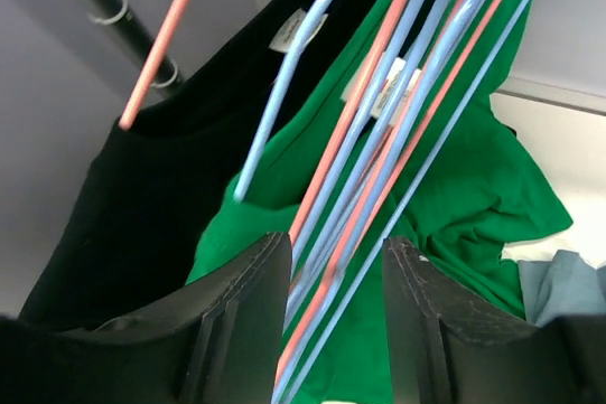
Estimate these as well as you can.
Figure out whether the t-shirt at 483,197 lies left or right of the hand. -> right
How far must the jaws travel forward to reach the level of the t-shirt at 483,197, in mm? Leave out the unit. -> 224
